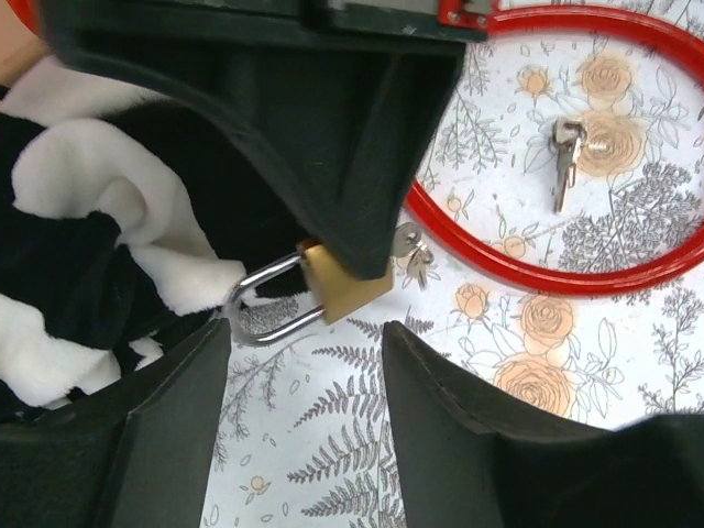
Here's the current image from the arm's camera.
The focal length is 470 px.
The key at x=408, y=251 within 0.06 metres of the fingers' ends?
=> No.
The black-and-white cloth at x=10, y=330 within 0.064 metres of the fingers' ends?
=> No.
